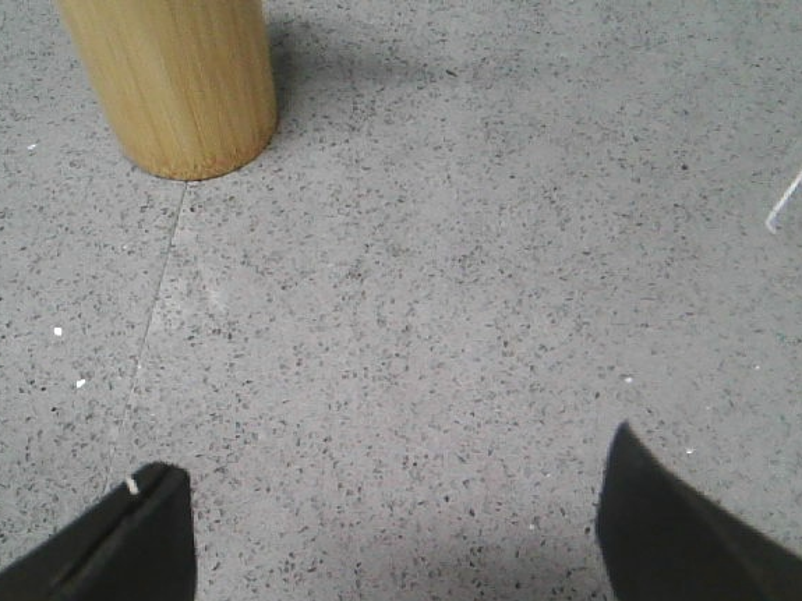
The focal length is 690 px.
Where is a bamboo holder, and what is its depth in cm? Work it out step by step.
Pixel: (175, 75)
Edge pixels: (94, 90), (275, 90)
Size in the image = 275 - 94 = 181 px
Real size ≈ 7.9 cm
Depth = focal length · real size / size in the image = 690 · 7.9 / 181 = 30.1 cm
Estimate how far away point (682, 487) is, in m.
0.097
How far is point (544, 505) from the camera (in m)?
0.255
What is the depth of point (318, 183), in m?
0.328
